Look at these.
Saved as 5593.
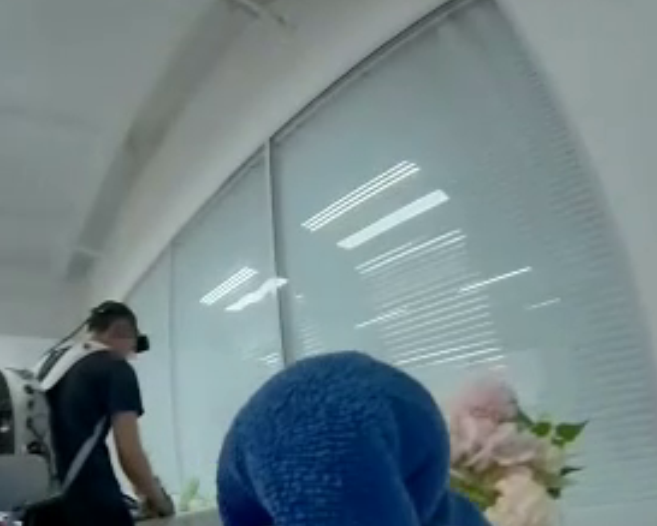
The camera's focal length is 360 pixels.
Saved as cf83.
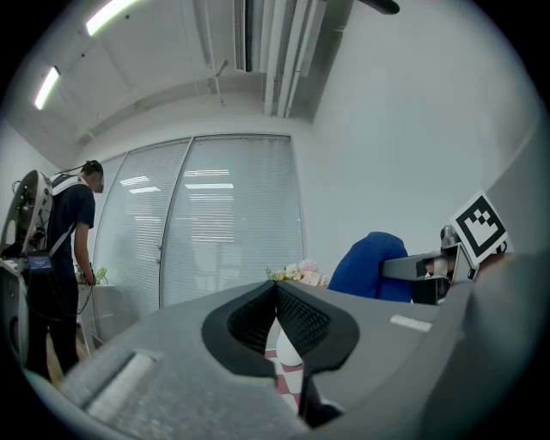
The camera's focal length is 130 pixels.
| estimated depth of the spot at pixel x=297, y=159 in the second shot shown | 3.8 feet |
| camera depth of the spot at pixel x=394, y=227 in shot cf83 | 1.5 feet |
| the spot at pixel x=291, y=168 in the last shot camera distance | 3.8 feet |
